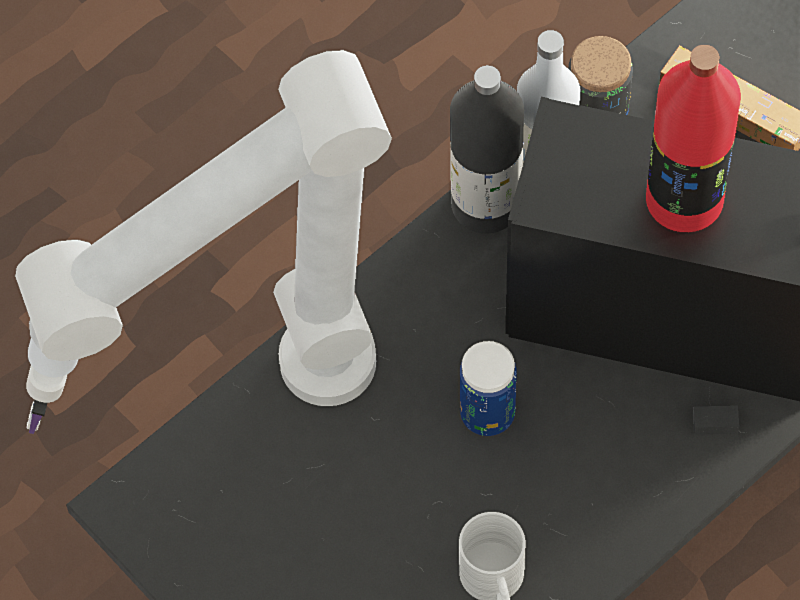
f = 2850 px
Q1. Find the distance between the bottle at <485, 151> and the jar at <487, 388>. Report lengths in m. Just the number.
A1. 0.28

Q2. If I'm looking through this camera, how far away is the bottle at <485, 151>? Report lengths in m. Just the number.
A2. 3.37

Q3. Is the jar at <487, 388> more in the foreground than the spot at <385, 115>?
A3. Yes

